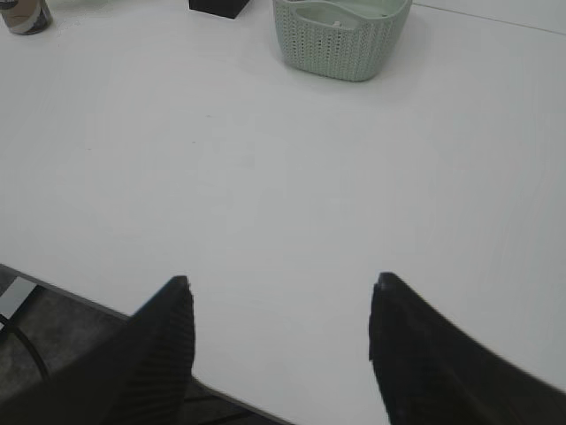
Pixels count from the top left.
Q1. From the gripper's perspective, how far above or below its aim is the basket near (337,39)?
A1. Up by 1.2 in.

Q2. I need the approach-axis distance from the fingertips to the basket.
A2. 16.0 in.

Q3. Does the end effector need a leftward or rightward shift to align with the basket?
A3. Right.

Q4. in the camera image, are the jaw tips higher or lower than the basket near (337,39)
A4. Lower.

